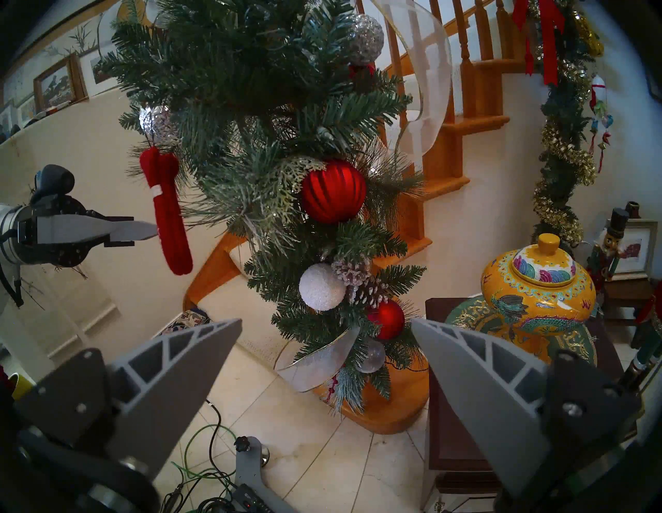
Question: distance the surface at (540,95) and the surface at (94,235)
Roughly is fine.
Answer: Somewhere around 1230 millimeters.

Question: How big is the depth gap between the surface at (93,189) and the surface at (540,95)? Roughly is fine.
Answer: By about 399 millimeters.

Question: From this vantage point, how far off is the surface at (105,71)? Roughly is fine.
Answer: Roughly 216 millimeters.

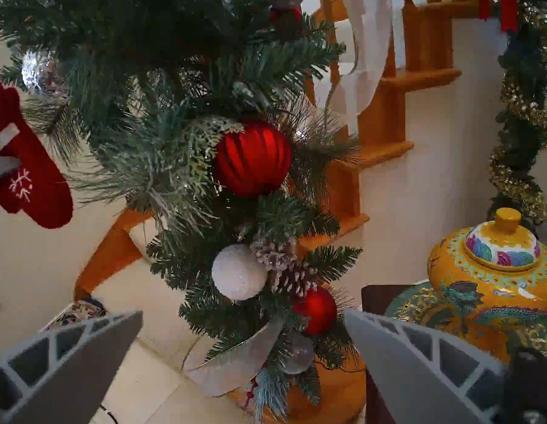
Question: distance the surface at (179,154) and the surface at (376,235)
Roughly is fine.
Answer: Somewhere around 921 millimeters.

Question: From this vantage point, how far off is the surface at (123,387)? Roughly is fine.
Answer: Roughly 1139 millimeters.

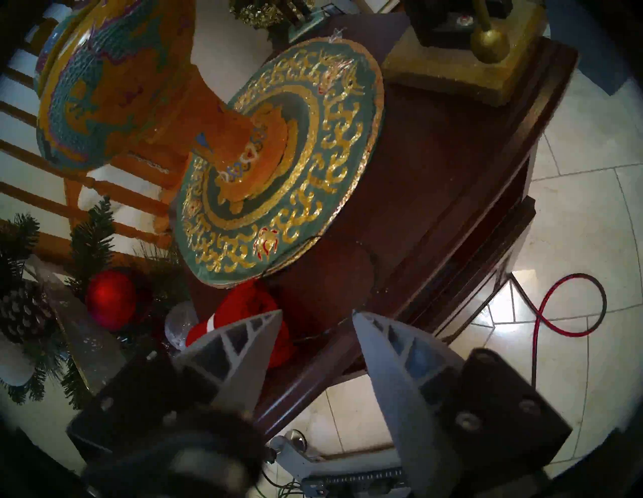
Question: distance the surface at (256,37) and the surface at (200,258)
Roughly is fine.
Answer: Somewhere around 935 millimeters.

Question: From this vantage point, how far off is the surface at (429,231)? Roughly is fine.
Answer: Roughly 117 millimeters.

